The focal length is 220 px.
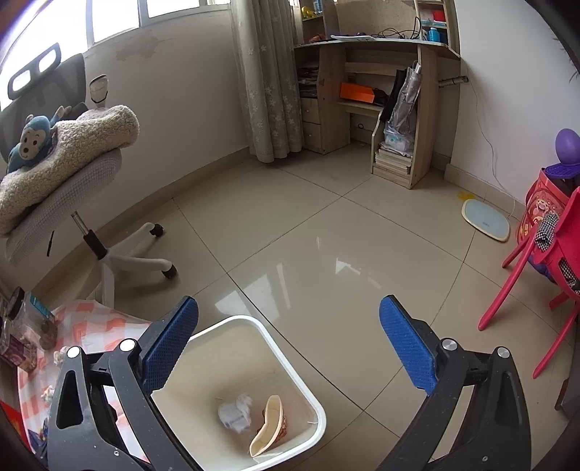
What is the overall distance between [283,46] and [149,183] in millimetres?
1055

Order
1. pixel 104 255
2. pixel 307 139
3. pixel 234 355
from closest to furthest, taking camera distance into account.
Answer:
1. pixel 234 355
2. pixel 104 255
3. pixel 307 139

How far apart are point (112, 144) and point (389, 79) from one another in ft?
4.370

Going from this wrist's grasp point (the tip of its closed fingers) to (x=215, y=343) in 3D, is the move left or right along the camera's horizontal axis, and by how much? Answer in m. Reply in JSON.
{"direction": "left", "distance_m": 0.119}

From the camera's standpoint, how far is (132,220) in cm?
106.7

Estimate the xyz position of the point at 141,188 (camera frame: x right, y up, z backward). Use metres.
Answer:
(-0.840, 0.272, -1.048)

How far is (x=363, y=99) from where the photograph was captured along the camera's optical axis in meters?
1.054

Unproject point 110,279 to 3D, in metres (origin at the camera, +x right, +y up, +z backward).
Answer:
(-0.669, -0.158, -0.624)

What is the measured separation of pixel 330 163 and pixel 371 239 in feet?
2.073

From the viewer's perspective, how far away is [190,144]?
1.120 meters

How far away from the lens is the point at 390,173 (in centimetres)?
101.0

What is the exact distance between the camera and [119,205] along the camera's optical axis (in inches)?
38.92

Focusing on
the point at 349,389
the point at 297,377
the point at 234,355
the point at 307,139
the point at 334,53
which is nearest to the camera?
the point at 297,377

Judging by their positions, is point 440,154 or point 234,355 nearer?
point 234,355

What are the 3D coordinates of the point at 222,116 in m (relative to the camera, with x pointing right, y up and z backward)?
(-0.404, 0.715, -1.149)

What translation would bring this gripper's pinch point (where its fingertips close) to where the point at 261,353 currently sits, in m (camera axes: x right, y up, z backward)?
(-0.053, -0.175, -0.235)

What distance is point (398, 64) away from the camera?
83.4 cm

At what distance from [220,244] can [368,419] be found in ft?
2.502

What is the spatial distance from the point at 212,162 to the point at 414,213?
3.723ft

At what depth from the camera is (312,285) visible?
665 millimetres

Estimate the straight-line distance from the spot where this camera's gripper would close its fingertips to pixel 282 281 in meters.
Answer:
0.569

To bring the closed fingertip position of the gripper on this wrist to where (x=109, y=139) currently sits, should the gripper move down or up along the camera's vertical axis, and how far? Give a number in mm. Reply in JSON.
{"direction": "up", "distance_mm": 274}

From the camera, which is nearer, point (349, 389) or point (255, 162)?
point (349, 389)

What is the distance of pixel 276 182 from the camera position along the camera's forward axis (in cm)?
112.9

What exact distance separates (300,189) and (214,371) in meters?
0.884

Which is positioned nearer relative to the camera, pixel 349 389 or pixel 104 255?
pixel 349 389

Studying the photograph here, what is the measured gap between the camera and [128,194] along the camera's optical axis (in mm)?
1005
